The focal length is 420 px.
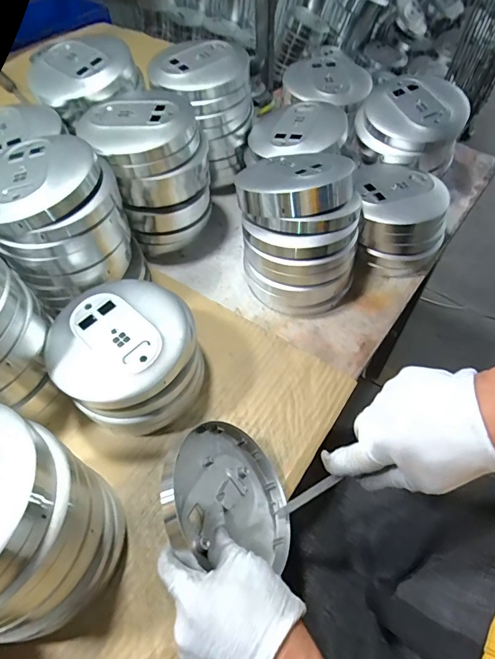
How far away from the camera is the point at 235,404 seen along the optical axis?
1.493 feet

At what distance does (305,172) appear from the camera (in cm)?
45.0

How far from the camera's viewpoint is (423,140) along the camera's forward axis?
21.46 inches

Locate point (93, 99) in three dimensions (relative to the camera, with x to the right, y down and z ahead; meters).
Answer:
(-0.190, -0.286, 0.515)

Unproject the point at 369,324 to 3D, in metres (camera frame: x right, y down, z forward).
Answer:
(0.150, -0.006, 0.511)

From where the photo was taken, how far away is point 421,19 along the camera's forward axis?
124.9cm

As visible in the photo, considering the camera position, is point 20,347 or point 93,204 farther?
point 93,204

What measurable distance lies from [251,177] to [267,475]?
324 mm

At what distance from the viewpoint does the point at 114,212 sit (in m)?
0.460

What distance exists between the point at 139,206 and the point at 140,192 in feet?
0.057

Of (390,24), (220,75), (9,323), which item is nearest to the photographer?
(9,323)

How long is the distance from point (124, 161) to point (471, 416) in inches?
16.60

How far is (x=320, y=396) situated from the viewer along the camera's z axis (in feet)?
1.515

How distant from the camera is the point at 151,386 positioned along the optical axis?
37.0cm

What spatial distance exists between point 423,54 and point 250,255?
3.697 ft

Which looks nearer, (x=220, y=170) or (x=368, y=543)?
(x=368, y=543)

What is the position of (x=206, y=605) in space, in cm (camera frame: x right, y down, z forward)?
(-2.6, 17.5, 26.3)

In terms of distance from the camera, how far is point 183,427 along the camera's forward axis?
436 millimetres

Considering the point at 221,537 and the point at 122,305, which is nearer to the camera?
the point at 221,537

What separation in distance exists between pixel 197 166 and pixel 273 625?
474mm

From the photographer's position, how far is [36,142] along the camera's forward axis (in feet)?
1.416

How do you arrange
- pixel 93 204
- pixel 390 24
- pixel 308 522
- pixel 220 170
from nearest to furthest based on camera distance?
pixel 93 204 < pixel 308 522 < pixel 220 170 < pixel 390 24

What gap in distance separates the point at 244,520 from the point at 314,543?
13.3 centimetres
